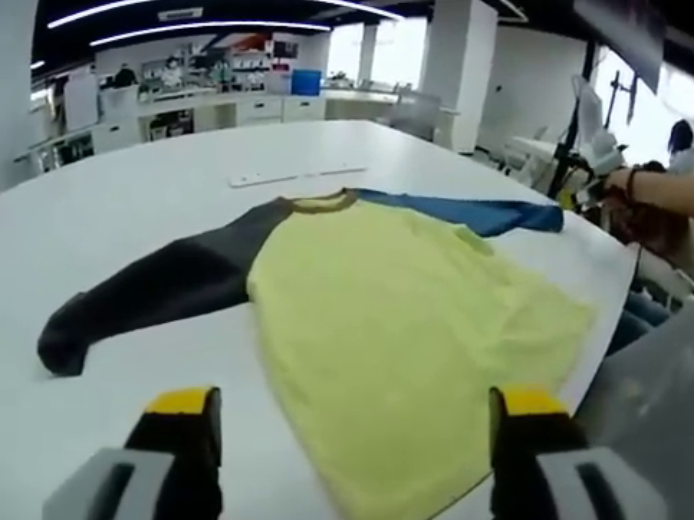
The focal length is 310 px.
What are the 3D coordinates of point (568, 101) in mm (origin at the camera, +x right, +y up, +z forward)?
(3458, 2520, 3324)

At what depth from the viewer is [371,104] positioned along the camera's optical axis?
2.963 m

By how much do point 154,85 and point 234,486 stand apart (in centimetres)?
612.6

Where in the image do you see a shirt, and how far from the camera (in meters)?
(398,322), 0.279 meters

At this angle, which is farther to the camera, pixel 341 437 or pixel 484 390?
pixel 484 390

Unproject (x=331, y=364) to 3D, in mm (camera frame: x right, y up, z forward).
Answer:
(-13, -83, 233)

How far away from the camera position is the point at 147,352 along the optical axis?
0.215 metres

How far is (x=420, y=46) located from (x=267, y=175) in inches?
226.87

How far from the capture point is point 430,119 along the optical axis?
2.631 metres

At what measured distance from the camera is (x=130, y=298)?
0.767 feet

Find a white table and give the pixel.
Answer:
(10,358)

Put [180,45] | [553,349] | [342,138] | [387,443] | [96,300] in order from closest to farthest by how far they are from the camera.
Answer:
[387,443] → [96,300] → [553,349] → [342,138] → [180,45]

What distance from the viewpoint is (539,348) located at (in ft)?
0.843

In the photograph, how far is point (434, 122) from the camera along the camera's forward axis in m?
2.622

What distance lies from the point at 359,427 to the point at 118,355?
217 millimetres

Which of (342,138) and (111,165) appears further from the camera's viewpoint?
(342,138)

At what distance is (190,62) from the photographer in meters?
4.684

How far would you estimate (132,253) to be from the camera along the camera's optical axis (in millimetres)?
329

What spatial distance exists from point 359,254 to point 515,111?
5.392 metres
